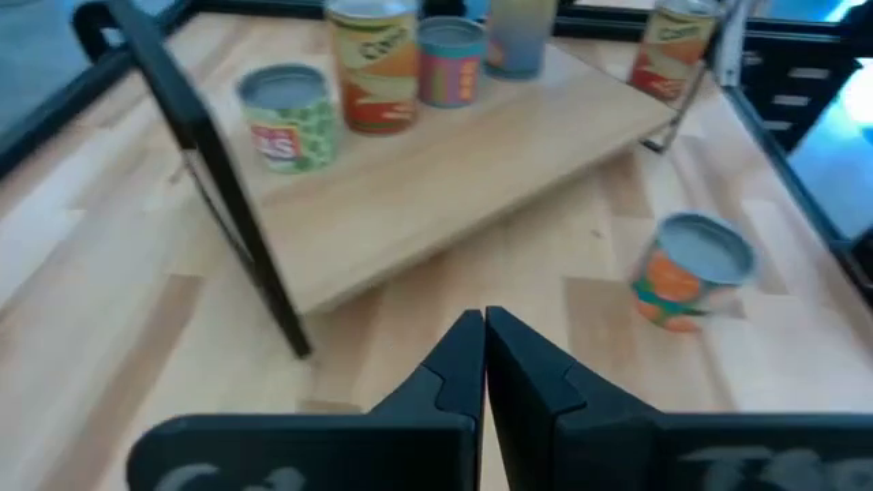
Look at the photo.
The straight-line distance between the orange-fruit can at pixel (692, 270) and the small pink-and-blue can at pixel (450, 62) is 10 inches.
The distance from the green-spotted can at pixel (285, 119) to the tall corn can at pixel (374, 62) is 3 inches.
Of the orange-fruit can at pixel (692, 270) and the tall corn can at pixel (374, 62), the more distant from the viewpoint is the tall corn can.
